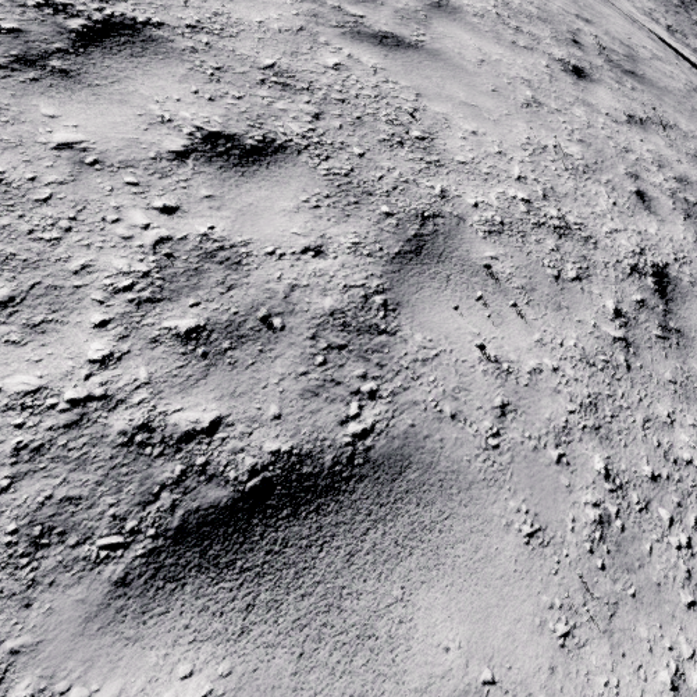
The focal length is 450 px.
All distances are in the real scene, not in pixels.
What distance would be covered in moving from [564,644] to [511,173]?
124 inches

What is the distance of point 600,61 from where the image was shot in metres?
6.80

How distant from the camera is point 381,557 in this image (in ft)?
5.15

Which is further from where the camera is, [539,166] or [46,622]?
[539,166]

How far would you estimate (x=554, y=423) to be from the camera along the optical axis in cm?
218

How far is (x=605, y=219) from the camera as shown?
364 cm

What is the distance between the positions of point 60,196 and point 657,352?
3.48 meters

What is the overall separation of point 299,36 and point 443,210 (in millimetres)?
1835

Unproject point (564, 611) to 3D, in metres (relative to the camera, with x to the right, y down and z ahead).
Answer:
(0.86, 1.04, 1.65)

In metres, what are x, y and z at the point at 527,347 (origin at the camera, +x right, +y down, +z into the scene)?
(1.01, 0.00, 2.42)

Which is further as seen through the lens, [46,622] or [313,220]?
[313,220]

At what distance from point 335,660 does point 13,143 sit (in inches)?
96.8

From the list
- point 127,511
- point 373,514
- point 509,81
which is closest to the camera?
point 127,511

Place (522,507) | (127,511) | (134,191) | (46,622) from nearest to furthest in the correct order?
1. (46,622)
2. (127,511)
3. (522,507)
4. (134,191)

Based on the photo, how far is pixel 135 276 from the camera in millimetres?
1933

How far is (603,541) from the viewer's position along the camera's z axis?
1.89 m

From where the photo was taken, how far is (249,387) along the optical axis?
180cm

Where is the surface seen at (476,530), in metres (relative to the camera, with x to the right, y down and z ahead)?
(0.52, 0.74, 1.73)

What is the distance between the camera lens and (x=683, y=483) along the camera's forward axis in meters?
2.27

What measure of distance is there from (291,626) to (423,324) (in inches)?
57.1

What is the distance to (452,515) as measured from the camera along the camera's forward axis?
173cm

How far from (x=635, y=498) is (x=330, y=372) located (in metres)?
1.65

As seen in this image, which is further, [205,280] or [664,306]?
[664,306]
